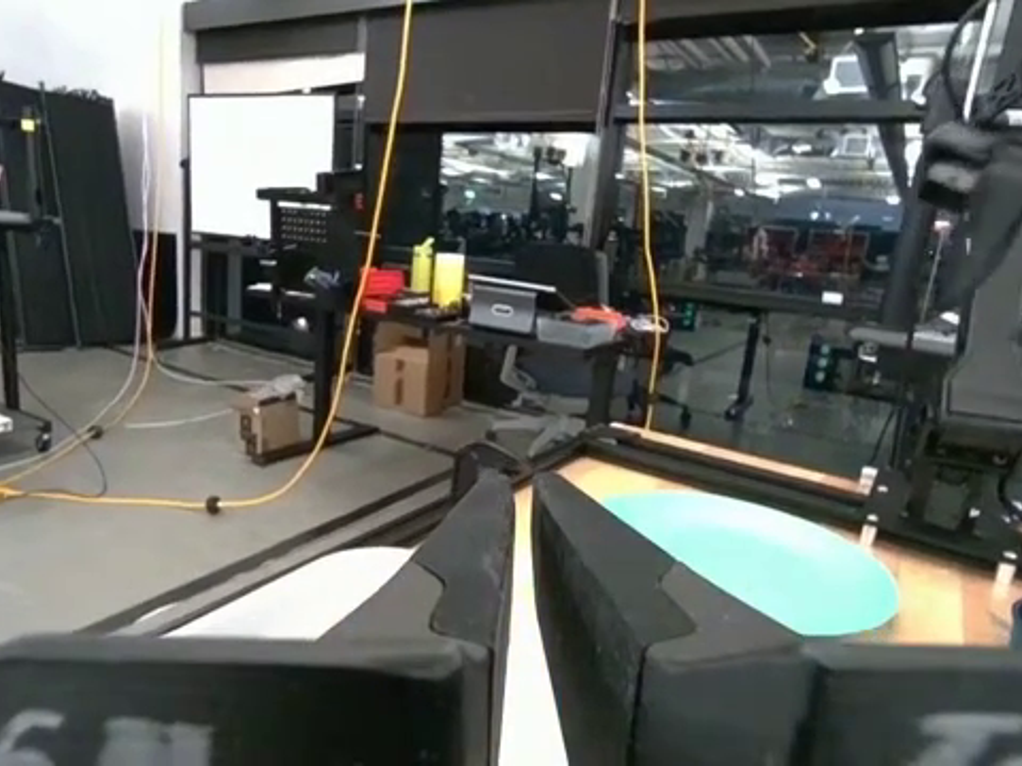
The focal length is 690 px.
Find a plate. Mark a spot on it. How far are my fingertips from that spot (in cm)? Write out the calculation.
Where the fingertips would meet: at (517, 508), depth ≈ 11.0 cm
Plate: at (776, 560), depth ≈ 63.6 cm
Ahead = object depth − fingertip depth = 63.6 − 11.0 = 52.6 cm
Right of the fingertips ≈ 29.0 cm
Down from the fingertips ≈ 14.1 cm
Straight-line distance = √(ahead² + right² + down²) = √(52.6² + 29.0² + 14.1²) = 61.7 cm
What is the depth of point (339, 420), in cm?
408.0
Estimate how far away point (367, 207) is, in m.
2.73
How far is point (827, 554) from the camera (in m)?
0.63
